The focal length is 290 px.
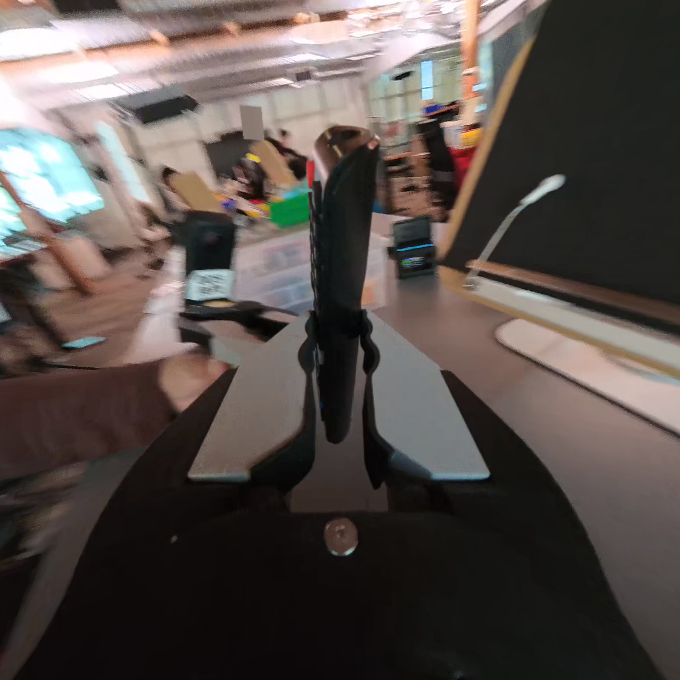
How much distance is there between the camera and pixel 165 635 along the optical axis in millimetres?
39

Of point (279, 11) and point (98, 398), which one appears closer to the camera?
point (98, 398)

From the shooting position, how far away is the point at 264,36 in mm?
4863

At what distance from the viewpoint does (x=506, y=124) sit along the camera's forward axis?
0.846 ft

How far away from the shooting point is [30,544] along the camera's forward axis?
105.9 centimetres

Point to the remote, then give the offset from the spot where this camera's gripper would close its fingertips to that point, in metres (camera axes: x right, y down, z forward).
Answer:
[346,235], offset (0.002, -0.020, -0.060)

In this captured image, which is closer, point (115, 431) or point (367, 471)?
point (367, 471)

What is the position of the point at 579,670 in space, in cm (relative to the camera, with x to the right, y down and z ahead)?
(3.1, 4.3, 3.7)

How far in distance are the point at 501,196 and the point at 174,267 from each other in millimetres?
1051

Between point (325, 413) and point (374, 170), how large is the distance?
0.363 feet

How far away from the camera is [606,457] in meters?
0.20

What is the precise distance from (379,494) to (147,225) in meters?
4.68

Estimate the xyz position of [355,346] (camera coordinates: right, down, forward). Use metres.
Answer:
(0.007, 0.003, 0.132)

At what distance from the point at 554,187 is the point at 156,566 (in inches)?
11.72

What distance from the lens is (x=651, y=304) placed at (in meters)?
0.17

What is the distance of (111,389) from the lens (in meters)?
0.29

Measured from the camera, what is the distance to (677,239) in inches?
6.37

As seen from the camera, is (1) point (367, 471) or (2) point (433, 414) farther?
(1) point (367, 471)
